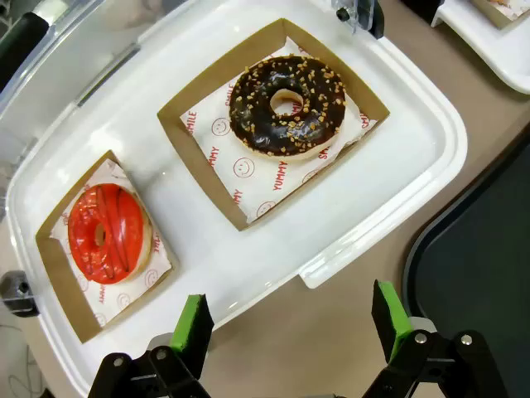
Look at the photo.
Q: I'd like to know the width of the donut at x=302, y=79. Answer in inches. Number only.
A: 3.6
